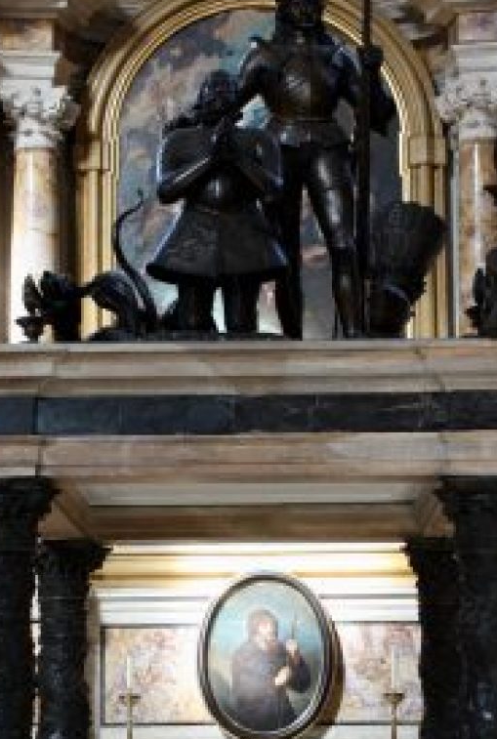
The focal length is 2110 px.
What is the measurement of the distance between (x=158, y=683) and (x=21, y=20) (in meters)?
4.96

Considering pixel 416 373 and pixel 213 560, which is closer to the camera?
pixel 416 373

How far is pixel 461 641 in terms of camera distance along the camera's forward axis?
29.8 feet

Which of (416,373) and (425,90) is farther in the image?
(425,90)

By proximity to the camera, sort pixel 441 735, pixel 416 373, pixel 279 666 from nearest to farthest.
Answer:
pixel 416 373, pixel 441 735, pixel 279 666

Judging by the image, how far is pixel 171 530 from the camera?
429 inches

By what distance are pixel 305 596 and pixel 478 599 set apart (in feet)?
19.4

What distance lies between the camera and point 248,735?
14.4 meters

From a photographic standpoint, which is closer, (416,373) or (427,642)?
(416,373)

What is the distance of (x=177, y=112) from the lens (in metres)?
15.8

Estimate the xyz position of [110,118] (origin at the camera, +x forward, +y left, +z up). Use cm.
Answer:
(1590, 103, 187)

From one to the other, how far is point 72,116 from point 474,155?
2.96 m

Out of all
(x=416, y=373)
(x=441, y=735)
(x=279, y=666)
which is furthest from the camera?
(x=279, y=666)

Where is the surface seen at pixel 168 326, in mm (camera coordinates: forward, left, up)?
(9640, 364, 195)

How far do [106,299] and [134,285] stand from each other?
5.4 inches

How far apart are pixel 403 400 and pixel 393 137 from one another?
23.7 feet

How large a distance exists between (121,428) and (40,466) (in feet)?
1.24

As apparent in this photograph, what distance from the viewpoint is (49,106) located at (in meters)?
15.4

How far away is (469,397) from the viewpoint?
29.0ft

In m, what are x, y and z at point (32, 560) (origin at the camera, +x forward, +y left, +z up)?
(9.00, 0.92, -0.82)

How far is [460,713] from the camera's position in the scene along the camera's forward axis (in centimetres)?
1025

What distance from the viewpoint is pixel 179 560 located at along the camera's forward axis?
1471 centimetres

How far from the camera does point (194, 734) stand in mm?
14568
